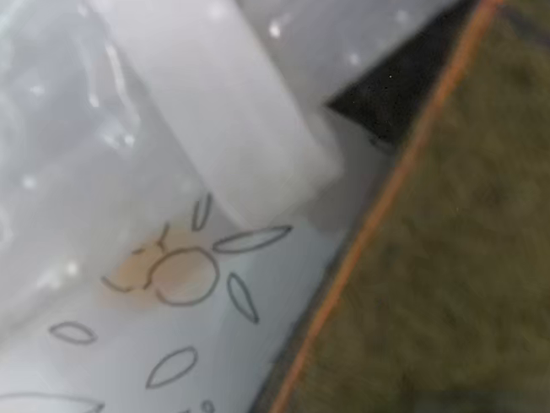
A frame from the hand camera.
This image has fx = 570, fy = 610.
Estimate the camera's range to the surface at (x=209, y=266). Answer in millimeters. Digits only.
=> 87
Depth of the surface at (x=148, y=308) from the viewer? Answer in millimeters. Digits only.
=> 88
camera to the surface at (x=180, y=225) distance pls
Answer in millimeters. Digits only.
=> 85
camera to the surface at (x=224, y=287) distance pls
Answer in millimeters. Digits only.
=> 88
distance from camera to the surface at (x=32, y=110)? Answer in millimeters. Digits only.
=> 78
